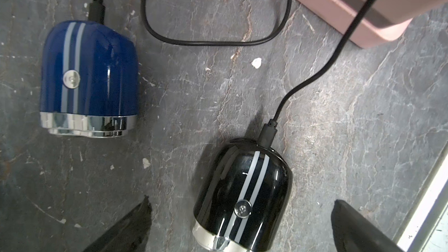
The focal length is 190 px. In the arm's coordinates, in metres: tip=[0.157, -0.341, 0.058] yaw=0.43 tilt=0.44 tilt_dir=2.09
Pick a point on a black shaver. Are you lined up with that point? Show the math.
Black shaver: at (242, 205)
Going straight down, the gripper lands at: (242, 199)
Offset right in the image ≈ 0.000 m
Offset up in the image ≈ -0.003 m
Image right, in the arm's axes = (cos(yaw), sin(yaw)) = (cos(0.43), sin(0.43)) = (0.909, 0.417)
Image up, in the arm's axes = (-sin(yaw), cos(yaw)) = (-0.417, 0.909)
Move = offset right * image right + offset up * image up = 0.000 * (0.909, 0.417) + (-0.003) * (-0.417, 0.909) = (0.001, -0.003) m
Goal = tip + move = (0.157, -0.341) + (0.001, -0.003) = (0.158, -0.344) m
Distance to move = sqrt(0.001^2 + (-0.003)^2) = 0.003 m
Lined up (within 0.02 m)? 0.003 < 0.02, so yes
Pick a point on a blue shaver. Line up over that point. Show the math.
Blue shaver: at (88, 77)
Going straight down, the gripper lands at: (242, 199)
Offset right in the image ≈ -0.090 m
Offset up in the image ≈ 0.069 m
Image right, in the arm's axes = (cos(yaw), sin(yaw)) = (cos(0.43), sin(0.43)) = (0.909, 0.417)
Image up, in the arm's axes = (-sin(yaw), cos(yaw)) = (-0.417, 0.909)
Move = offset right * image right + offset up * image up = -0.090 * (0.909, 0.417) + 0.069 * (-0.417, 0.909) = (-0.111, 0.025) m
Goal = tip + move = (0.157, -0.341) + (-0.111, 0.025) = (0.046, -0.316) m
Distance to move = sqrt((-0.111)^2 + 0.025^2) = 0.114 m
Already lined up (within 0.02 m)? 0.114 >= 0.02, so no
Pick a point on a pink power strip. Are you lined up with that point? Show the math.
Pink power strip: at (335, 4)
Going straight down, the gripper lands at: (242, 199)
Offset right in the image ≈ 0.055 m
Offset up in the image ≈ 0.107 m
Image right, in the arm's axes = (cos(yaw), sin(yaw)) = (cos(0.43), sin(0.43)) = (0.909, 0.417)
Image up, in the arm's axes = (-sin(yaw), cos(yaw)) = (-0.417, 0.909)
Move = offset right * image right + offset up * image up = 0.055 * (0.909, 0.417) + 0.107 * (-0.417, 0.909) = (0.005, 0.120) m
Goal = tip + move = (0.157, -0.341) + (0.005, 0.120) = (0.162, -0.221) m
Distance to move = sqrt(0.005^2 + 0.120^2) = 0.120 m
Lined up (within 0.02 m)? 0.120 >= 0.02, so no
